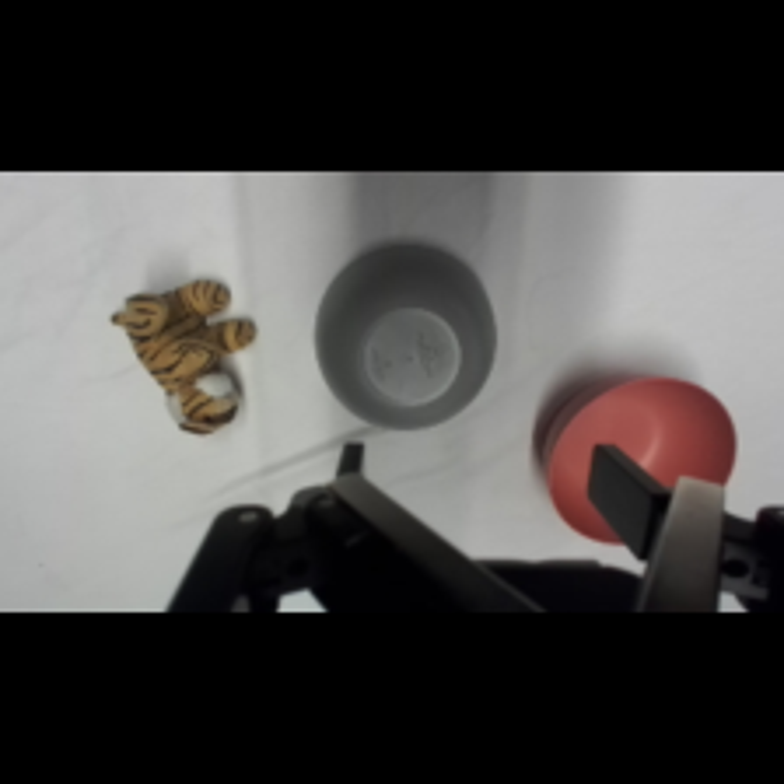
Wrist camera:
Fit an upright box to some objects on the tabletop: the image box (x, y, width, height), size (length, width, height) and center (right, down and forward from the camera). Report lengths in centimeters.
- gray bowl: [315, 245, 182, 185]; [15.9, 15.6, 6.4]; [1.2, -5.0, 38.4] cm
- tiger plush toy: [112, 280, 144, 154]; [12.5, 8.4, 7.3]; [-16.8, -3.1, 37.8] cm

